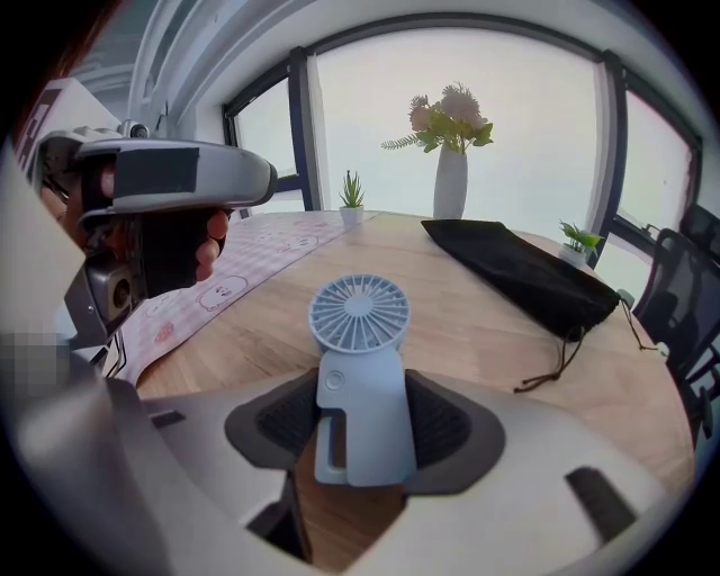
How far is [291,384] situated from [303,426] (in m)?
0.024

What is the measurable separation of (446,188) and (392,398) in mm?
408

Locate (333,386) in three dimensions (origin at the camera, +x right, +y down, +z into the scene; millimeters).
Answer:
(-16, 53, 83)

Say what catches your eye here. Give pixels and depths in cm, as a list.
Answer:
- fan [358, 378]: 8.5 cm

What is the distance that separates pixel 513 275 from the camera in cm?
19.7

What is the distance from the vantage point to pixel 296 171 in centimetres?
93.5

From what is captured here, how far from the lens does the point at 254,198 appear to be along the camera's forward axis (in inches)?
2.82

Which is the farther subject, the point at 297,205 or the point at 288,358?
the point at 297,205

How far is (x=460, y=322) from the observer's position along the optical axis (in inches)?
5.90

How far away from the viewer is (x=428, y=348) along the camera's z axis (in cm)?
13.1

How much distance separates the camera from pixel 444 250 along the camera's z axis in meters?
0.285

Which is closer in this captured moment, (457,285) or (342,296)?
(342,296)

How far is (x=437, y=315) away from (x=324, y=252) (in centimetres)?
21.9

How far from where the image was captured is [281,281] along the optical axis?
0.226 metres

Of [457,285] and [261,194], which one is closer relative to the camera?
[261,194]

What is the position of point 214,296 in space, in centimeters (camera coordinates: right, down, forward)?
(-22.2, 1.2, 20.5)

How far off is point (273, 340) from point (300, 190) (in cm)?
124.2

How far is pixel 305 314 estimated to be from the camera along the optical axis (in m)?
0.171
